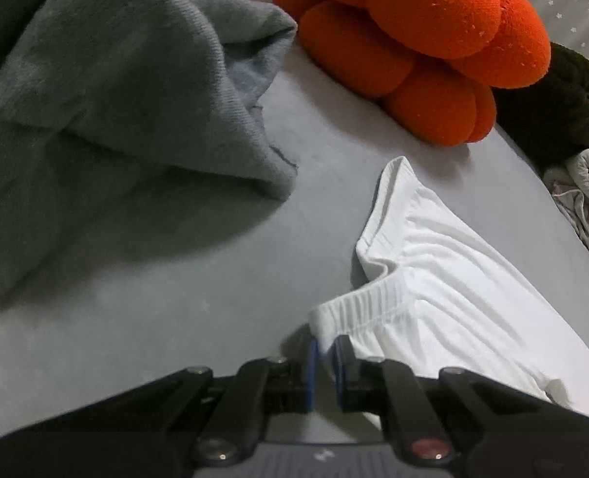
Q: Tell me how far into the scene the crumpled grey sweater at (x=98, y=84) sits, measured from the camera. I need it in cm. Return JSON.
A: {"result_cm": 8.5}
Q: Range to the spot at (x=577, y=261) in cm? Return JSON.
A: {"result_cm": 57.9}
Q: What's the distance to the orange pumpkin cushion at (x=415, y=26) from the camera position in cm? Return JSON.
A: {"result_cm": 26.1}
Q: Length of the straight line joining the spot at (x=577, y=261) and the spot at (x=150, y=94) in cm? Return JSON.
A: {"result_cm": 79.1}
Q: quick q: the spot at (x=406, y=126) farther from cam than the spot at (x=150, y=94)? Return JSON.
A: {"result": true}
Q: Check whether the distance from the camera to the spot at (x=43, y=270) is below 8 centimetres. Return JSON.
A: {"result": false}
